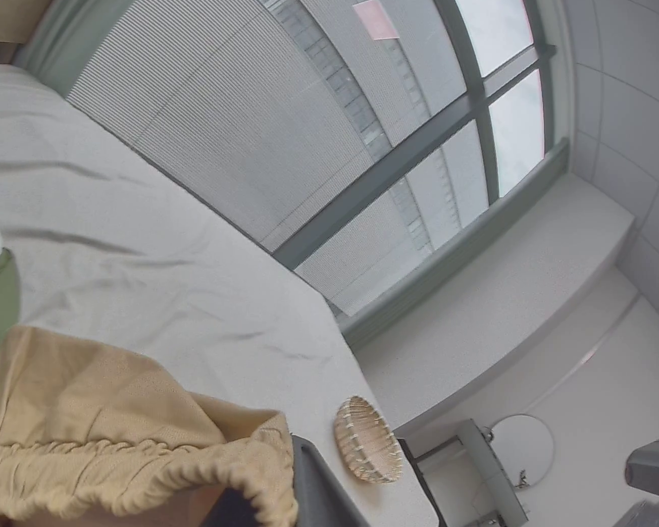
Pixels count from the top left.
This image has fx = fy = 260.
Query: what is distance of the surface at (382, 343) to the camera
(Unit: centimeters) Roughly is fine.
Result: 210
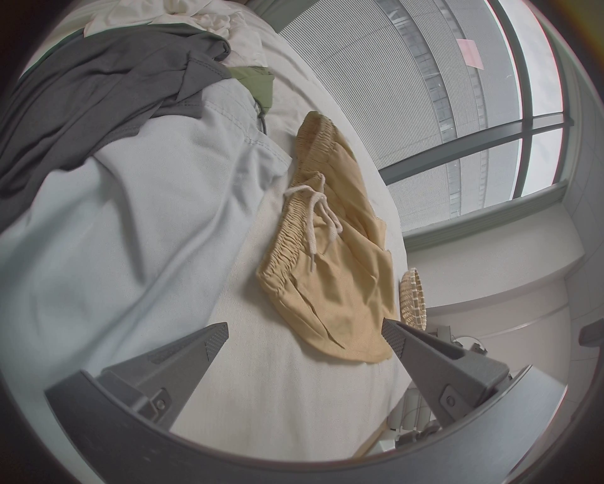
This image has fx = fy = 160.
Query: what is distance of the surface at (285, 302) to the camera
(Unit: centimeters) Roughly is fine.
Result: 13
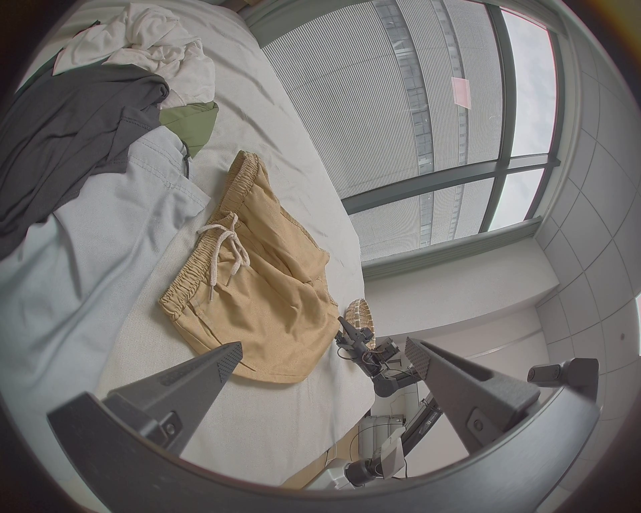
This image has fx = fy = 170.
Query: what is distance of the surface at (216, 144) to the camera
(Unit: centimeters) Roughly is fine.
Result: 26
